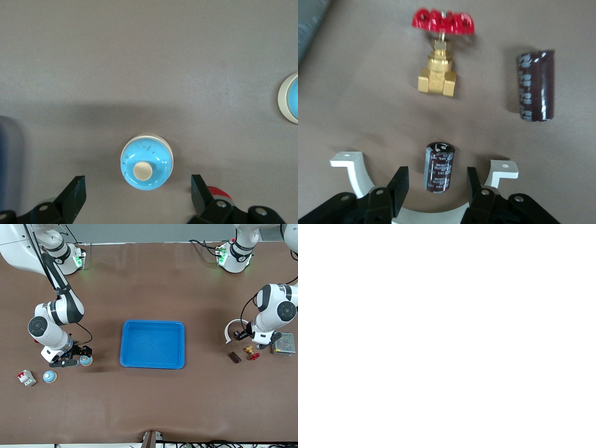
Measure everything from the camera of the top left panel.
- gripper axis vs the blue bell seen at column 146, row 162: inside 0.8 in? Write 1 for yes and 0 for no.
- 1
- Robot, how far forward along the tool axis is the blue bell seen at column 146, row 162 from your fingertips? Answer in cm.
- 2 cm
